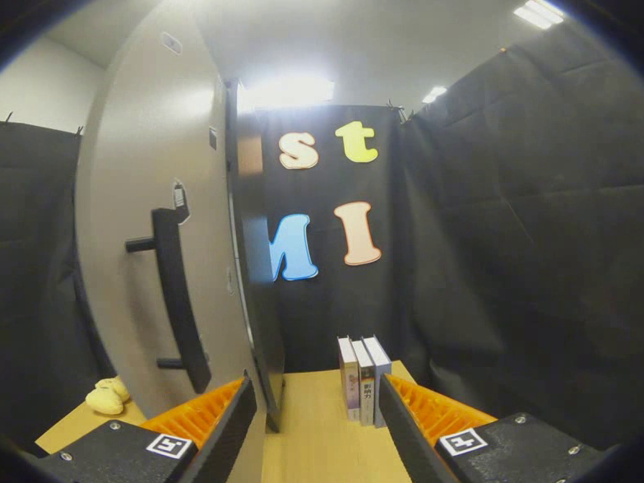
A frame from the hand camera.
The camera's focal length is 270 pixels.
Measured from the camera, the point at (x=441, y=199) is 103.6 cm away.
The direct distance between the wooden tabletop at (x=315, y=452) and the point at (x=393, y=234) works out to 100.3 cm.
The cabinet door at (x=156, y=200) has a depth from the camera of 21.6 cm.
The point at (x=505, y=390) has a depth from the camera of 63.7 cm.
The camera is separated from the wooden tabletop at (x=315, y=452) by 42.1 cm.
